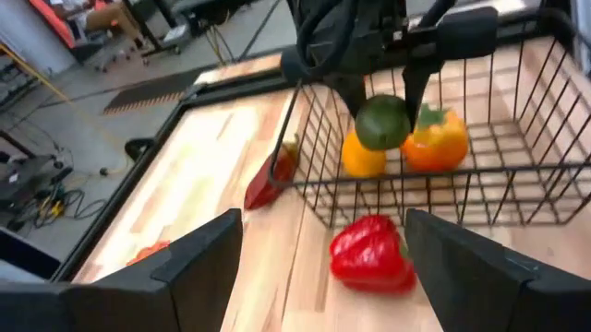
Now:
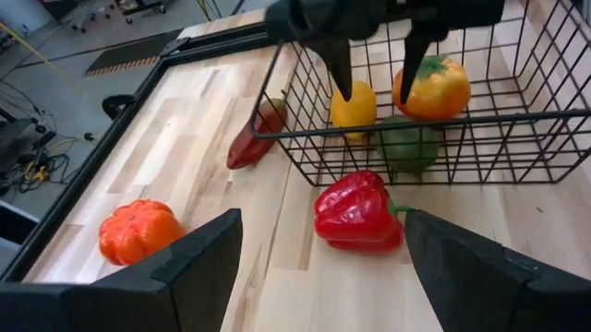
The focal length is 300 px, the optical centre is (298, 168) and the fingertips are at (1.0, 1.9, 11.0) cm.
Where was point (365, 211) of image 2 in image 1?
[379, 254]
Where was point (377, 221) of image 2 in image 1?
[390, 264]
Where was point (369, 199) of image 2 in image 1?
[383, 243]
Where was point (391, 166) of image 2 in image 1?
[401, 209]
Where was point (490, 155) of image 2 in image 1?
[497, 199]
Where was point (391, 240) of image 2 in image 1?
[405, 282]
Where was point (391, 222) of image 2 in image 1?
[404, 265]
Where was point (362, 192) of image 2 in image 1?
[375, 236]
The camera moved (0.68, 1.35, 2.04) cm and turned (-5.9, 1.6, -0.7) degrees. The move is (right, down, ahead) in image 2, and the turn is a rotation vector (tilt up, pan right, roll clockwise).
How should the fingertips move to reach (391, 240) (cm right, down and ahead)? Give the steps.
In image 1: (405, 282)
Lens distortion: small
Without the rotation = (405, 282) rotated by (5.9, -1.6, 0.7) degrees = (391, 248)
Parallax in y = 248 − 240 = 8 px, too small to triangulate
Estimated depth ≈ 25.5 cm
Right of the camera = (x − centre x) × depth / focal length = (391 − 298) × 25.5 / 300 = 7.9 cm
Down from the camera = (y − centre y) × depth / focal length = (240 − 168) × 25.5 / 300 = 6.1 cm
Offset = (right, down, depth) − fingertips = (7.9, 6.1, 25.5) − (1.0, 1.9, 11.0) = (6.9, 4.2, 14.5) cm
Would the fingertips close on that exact spot? no
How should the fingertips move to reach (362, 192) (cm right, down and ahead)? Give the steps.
In image 1: (375, 236)
Lens distortion: small
Without the rotation = (375, 236) rotated by (5.9, -1.6, 0.7) degrees = (364, 205)
Parallax in y = 205 − 192 = 13 px
Pixels from centre = 205 − 168 = 37 px
Depth = (focal length × move down − pixels from centre × move ahead) / parallax = (300 × 1.35 − 37 × 2.04) / 13 = (405 − 75.48) / 13 = 329.52 / 13 = 25.3 cm
Right of the camera = (x − centre x) × depth / focal length = (362 − 298) × 25.3 / 300 = 5.4 cm
Down from the camera = (y − centre y) × depth / focal length = (192 − 168) × 25.3 / 300 = 2.0 cm
Offset = (right, down, depth) − fingertips = (5.4, 2.0, 25.3) − (1.0, 1.9, 11.0) = (4.4, 0.1, 14.3) cm
Would the fingertips close on that exact spot? no
